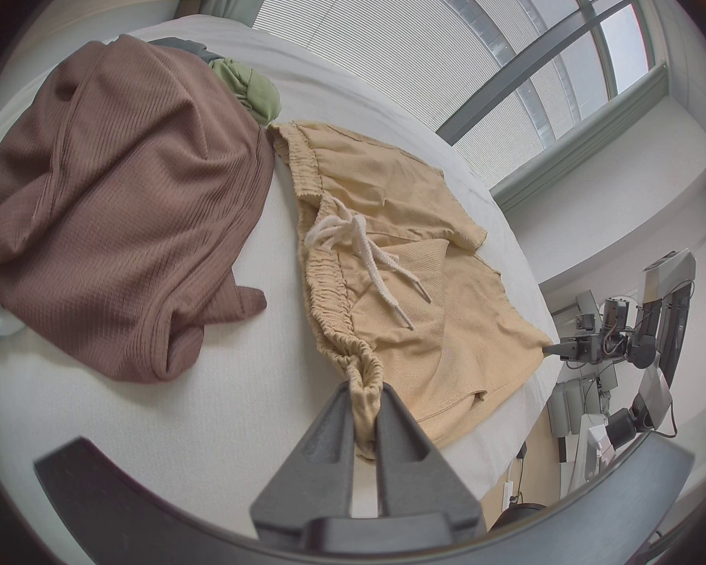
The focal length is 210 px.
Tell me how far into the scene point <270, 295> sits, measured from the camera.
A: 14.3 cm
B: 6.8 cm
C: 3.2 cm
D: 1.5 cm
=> A
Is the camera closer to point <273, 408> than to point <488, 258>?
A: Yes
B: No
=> A
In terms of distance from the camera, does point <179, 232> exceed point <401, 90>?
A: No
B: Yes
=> A
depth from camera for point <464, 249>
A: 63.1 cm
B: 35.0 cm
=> B
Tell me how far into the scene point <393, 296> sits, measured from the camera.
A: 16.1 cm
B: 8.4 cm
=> A
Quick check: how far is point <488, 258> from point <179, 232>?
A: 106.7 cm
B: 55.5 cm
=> B
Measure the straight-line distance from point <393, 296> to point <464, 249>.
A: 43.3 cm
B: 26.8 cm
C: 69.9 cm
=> B
